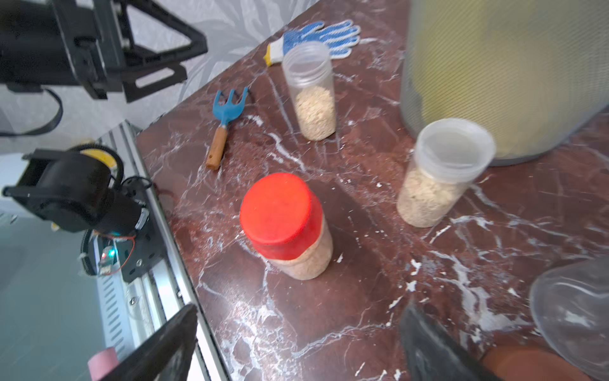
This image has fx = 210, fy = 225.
Rotate the picture so its right edge becomes the top. Is the unopened jar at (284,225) now below or above the lid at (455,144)?
below
To set a cup at the far left of the pair in the image, next to which object should it go, the lid or the unopened jar?
the unopened jar
Trimming the image from the top edge downward, which of the lid or the unopened jar stays visible longer?
the unopened jar
